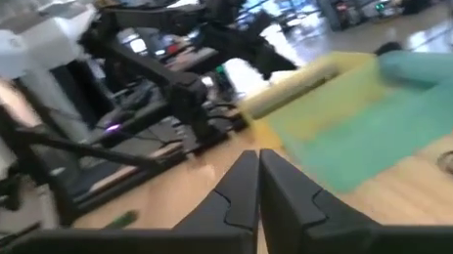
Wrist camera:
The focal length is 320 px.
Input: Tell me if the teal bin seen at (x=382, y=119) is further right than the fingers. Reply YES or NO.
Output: YES
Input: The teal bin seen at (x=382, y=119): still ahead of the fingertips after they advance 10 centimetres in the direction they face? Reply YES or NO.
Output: YES
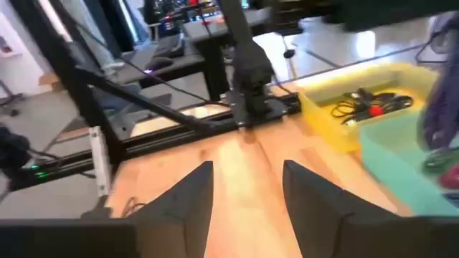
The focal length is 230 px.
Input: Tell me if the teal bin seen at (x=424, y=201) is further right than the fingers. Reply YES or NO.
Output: YES
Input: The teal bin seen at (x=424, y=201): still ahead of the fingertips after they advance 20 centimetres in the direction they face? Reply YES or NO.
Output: NO
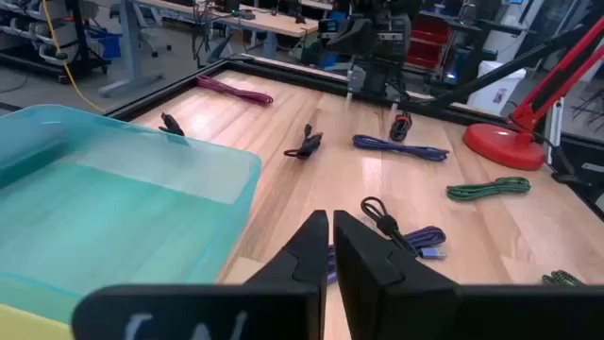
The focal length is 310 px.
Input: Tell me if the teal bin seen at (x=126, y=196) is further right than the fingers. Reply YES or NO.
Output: NO
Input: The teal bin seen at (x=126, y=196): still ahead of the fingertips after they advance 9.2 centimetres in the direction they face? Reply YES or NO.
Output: YES
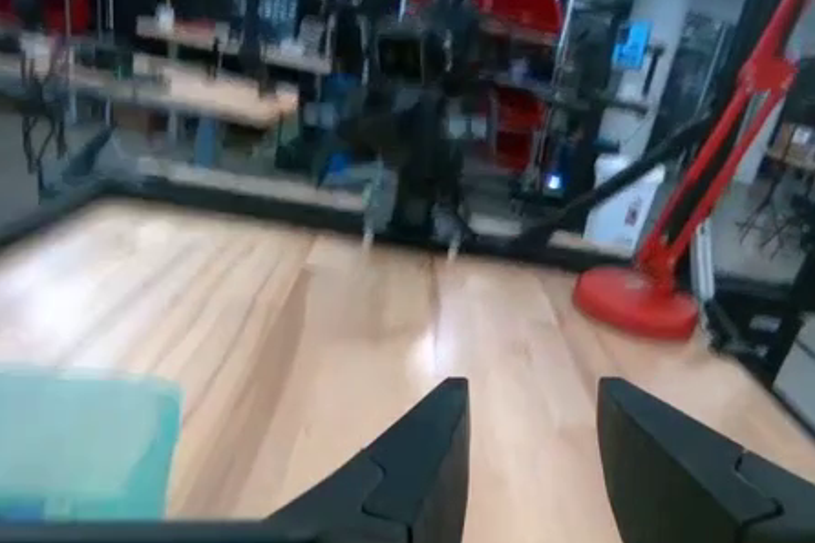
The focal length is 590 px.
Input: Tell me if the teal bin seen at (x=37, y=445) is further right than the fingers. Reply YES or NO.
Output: NO
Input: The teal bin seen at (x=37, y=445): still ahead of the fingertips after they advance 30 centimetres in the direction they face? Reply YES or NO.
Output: NO
